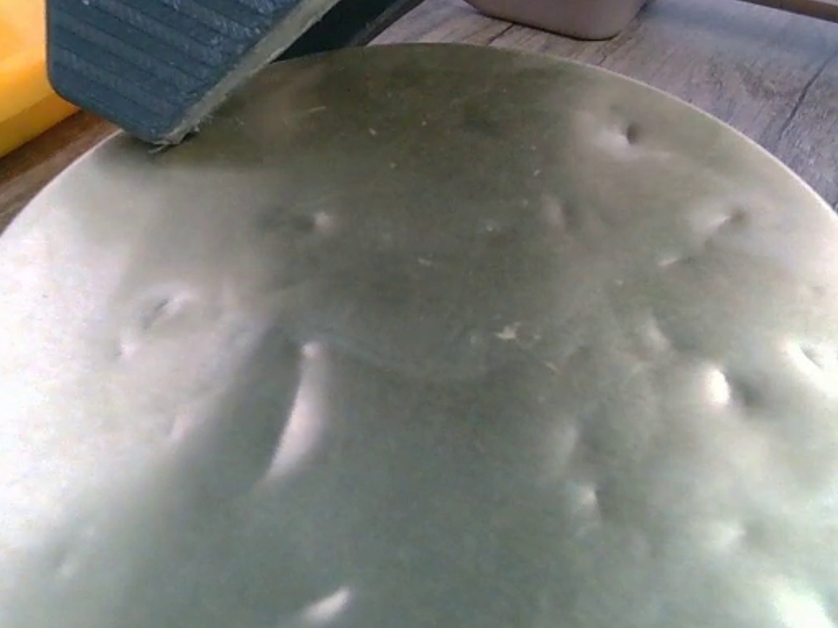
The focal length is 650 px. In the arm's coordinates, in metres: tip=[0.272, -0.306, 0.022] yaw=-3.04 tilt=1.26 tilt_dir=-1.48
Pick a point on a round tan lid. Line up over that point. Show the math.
Round tan lid: at (469, 341)
Spot straight below the gripper: (420, 484)
Offset right in the image ≈ 0.001 m
Offset up in the image ≈ -0.015 m, after correcting for the viewing angle (in raw pixels, the point is above the landing spot)
Image right, in the arm's axes = (cos(yaw), sin(yaw)) = (cos(-3.04), sin(-3.04)) = (-0.995, -0.101)
Image up, in the arm's axes = (-sin(yaw), cos(yaw)) = (0.101, -0.995)
Move = offset right × image right + offset up × image up = 0.001 × (-0.995, -0.101) + (-0.015) × (0.101, -0.995) = (-0.003, 0.015) m
Goal = tip + move = (0.272, -0.306) + (-0.003, 0.015) = (0.269, -0.291) m
Distance to move = √((-0.003)² + 0.015²) = 0.015 m
Lined up before the move (within 0.02 m)? 0.015 < 0.02, so yes
